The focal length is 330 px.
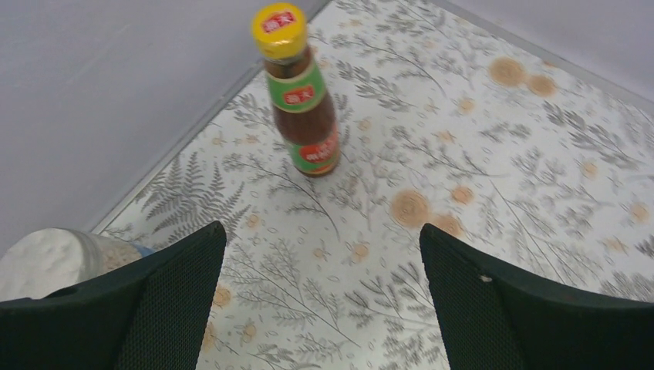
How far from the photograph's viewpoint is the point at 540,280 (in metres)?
0.086

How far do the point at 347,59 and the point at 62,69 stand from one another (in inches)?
11.22

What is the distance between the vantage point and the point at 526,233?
0.321 m

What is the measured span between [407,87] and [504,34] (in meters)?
0.142

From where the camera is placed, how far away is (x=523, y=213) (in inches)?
12.89

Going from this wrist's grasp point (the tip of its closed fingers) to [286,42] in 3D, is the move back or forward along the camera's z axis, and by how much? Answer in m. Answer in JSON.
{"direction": "forward", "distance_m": 0.036}

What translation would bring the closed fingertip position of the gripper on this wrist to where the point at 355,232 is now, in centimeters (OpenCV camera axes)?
(2.9, 2.6, 18.7)

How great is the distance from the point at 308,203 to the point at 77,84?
23.7 centimetres

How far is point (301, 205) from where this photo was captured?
1.147 feet

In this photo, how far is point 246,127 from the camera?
38.6 centimetres

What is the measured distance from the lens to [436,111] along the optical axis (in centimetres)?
37.2

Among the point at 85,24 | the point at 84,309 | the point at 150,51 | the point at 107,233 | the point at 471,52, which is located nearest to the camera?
the point at 84,309

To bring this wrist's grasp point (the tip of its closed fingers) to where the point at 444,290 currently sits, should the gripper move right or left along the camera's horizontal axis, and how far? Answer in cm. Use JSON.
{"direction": "right", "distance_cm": 4.4}

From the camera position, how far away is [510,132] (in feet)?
1.167

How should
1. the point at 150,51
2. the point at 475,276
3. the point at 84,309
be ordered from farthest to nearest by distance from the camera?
the point at 150,51
the point at 475,276
the point at 84,309

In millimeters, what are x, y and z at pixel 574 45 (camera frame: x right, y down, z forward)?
(281, -164, 374)

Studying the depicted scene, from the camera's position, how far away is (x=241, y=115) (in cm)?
39.3

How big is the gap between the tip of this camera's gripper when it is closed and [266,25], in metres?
0.122

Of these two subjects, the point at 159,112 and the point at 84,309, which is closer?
the point at 84,309

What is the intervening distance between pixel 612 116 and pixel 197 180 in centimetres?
45.7

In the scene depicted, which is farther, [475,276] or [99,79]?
[99,79]

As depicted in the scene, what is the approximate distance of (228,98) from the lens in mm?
403

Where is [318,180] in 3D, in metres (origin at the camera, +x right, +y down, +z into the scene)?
(-0.011, -0.008, 0.357)

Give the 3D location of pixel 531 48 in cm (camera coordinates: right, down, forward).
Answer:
(24.1, -16.7, 38.9)

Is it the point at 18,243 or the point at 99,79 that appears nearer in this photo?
the point at 18,243

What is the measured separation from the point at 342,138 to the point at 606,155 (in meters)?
0.274

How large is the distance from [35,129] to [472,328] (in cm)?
36.7
